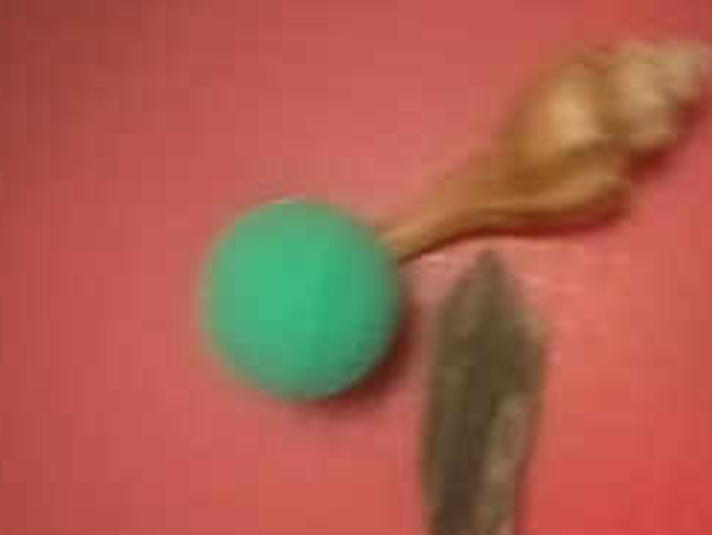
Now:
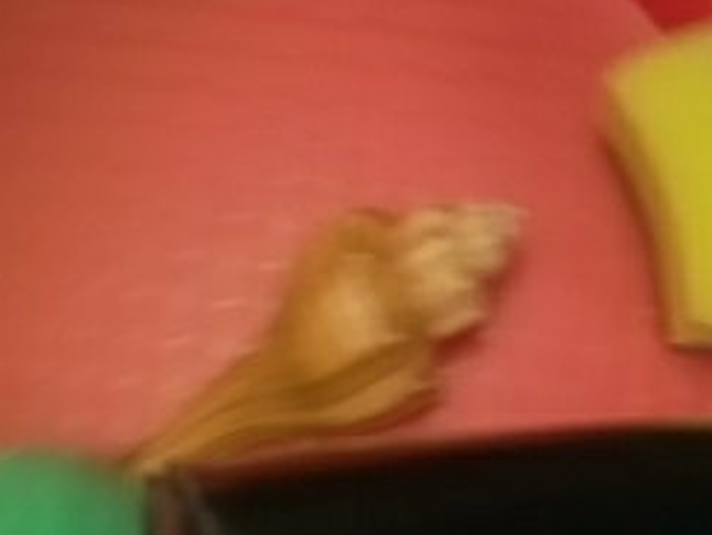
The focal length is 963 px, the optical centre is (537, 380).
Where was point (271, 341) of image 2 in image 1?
[501, 140]
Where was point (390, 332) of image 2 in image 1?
[599, 130]
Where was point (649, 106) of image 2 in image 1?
out of view
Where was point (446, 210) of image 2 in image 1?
[653, 43]
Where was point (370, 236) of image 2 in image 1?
[590, 58]
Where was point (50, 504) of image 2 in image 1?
[331, 233]
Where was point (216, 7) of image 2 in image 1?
out of view
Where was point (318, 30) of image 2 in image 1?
out of view
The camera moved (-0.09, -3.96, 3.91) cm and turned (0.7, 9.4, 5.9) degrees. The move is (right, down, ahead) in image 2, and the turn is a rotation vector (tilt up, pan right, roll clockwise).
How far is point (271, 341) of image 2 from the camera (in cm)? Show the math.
Match in image 1: (501, 140)
Lens distortion: small
With the camera's turn undone = (501, 140) rotated by (-0.7, -9.4, -5.9) degrees = (316, 161)
Disparity in y = 161 - 341 = -180 px
Pixels from centre = 161 - 380 = -219 px
Depth = (focal length * move down - pixels from centre * move ahead) / disparity = (963 * (-3.96) - (-219) * 3.91) / (-180) = (-3813.48 - (-856.29)) / (-180) = -2957.19 / (-180) = 16.4 cm
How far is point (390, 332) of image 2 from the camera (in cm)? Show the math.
Match in image 1: (599, 130)
Lens distortion: small
With the camera's turn undone = (599, 130) rotated by (-0.7, -9.4, -5.9) degrees = (415, 144)
Disparity in y = 144 - 332 = -188 px
Pixels from centre = 144 - 380 = -236 px
Depth = (focal length * move down - pixels from centre * move ahead) / disparity = (963 * (-3.96) - (-236) * 3.91) / (-188) = (-3813.48 - (-922.76)) / (-188) = -2890.72 / (-188) = 15.4 cm
